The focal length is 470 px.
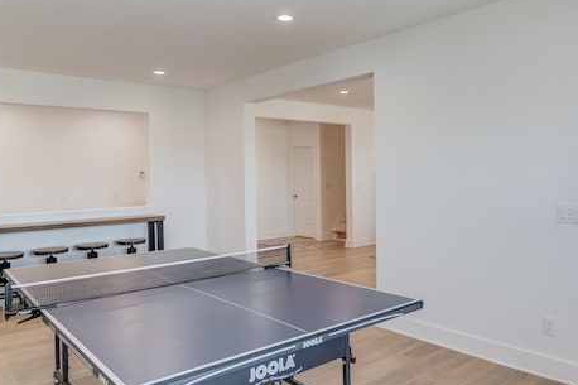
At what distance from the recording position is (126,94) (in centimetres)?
598

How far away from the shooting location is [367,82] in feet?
19.5

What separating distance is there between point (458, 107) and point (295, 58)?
194cm

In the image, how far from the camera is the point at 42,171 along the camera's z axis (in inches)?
274

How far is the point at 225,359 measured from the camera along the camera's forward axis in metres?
1.58

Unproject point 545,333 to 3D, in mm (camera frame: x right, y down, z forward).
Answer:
(1717, 944, 3080)

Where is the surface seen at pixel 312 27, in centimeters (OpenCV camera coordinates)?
(19, -134, 381)

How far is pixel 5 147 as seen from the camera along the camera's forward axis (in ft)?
21.9

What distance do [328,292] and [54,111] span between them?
6092 millimetres

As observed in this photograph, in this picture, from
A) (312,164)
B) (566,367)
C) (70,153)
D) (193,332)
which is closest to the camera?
(193,332)

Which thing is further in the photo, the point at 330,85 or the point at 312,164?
the point at 312,164

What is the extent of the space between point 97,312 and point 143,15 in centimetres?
229

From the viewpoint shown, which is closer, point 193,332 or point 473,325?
point 193,332

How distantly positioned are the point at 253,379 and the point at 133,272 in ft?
4.88

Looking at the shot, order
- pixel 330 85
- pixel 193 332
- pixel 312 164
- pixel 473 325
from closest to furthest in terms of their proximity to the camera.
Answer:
pixel 193 332, pixel 473 325, pixel 330 85, pixel 312 164

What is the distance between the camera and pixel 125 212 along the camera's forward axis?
5.99m

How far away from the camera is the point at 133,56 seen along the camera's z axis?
4.67m

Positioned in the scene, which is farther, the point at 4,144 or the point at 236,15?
the point at 4,144

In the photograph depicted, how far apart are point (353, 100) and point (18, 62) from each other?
456cm

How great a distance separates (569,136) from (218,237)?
180 inches

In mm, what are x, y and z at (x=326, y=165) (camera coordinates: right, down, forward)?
(773, -547, 9667)

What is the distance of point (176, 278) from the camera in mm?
2863

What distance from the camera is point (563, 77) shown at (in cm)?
295
